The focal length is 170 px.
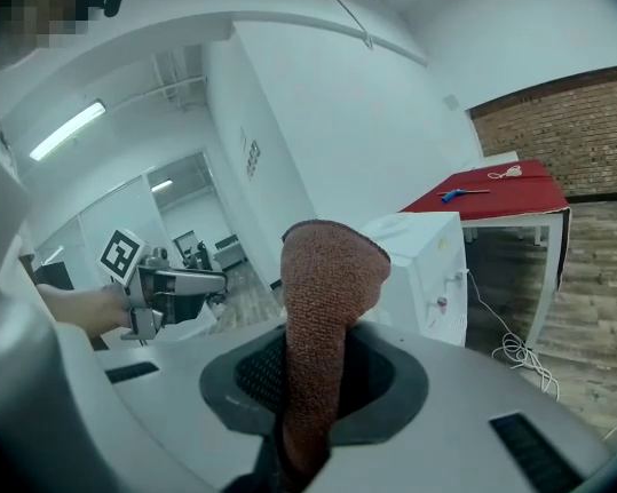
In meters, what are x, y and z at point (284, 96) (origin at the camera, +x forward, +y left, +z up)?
(0.615, 0.117, 0.670)

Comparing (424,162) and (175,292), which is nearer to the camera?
(175,292)

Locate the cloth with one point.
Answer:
(325, 291)

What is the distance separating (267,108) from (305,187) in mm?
409

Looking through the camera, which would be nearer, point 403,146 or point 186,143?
point 403,146

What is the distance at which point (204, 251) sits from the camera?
125.04 inches

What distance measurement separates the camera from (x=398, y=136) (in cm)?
92.4

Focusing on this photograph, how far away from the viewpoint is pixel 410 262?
0.988 feet

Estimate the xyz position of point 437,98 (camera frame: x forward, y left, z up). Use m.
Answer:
(1.236, -1.439, 1.631)

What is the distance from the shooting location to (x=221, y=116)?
4.689 feet

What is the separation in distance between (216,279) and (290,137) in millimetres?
648

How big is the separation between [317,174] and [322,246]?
2.251 feet

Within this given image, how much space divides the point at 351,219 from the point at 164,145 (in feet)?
9.216

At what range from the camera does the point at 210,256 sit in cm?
325.8

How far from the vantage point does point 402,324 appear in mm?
394

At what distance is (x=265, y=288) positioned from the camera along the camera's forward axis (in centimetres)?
260.0

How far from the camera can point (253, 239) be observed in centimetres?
243.2

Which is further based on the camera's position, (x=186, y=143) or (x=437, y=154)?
(x=186, y=143)

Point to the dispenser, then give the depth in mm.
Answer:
[427,270], 324 mm
